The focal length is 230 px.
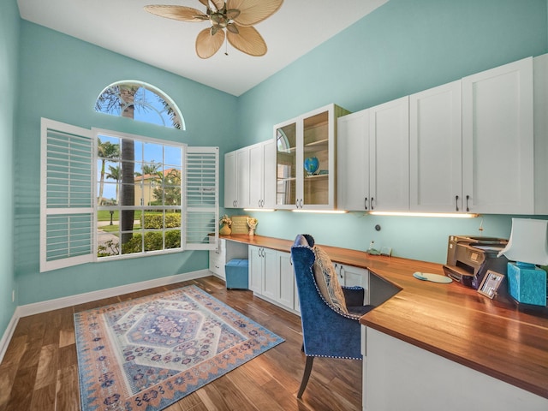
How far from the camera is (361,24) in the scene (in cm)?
288

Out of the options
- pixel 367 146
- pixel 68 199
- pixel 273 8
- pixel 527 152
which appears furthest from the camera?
pixel 68 199

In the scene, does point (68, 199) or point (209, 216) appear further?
point (209, 216)

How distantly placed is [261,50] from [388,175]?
186cm

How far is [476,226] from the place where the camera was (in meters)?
2.05

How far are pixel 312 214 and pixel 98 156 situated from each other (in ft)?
10.9

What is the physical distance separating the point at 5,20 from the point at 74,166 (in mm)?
1552

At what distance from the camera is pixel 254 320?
2785mm

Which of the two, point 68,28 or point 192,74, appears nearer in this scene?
point 68,28

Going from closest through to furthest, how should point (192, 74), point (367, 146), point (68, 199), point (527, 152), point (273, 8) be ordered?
1. point (527, 152)
2. point (273, 8)
3. point (367, 146)
4. point (68, 199)
5. point (192, 74)

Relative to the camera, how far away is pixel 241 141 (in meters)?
4.89

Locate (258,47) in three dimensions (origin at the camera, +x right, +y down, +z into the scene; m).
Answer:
(-0.17, -1.66, 2.44)

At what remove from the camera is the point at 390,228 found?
2.57 metres

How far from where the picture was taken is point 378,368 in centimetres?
115

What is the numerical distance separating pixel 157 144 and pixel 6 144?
1.83 metres

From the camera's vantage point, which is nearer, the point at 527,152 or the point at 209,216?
the point at 527,152

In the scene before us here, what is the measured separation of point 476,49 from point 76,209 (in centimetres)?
479

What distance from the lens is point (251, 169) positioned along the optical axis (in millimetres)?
3977

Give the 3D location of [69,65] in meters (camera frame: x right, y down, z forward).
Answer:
(-2.81, -1.92, 3.19)

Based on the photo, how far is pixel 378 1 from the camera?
263cm

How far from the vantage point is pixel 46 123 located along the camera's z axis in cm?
282

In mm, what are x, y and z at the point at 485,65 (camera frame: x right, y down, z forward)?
(1841, -1216, 2018)

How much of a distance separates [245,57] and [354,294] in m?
3.65
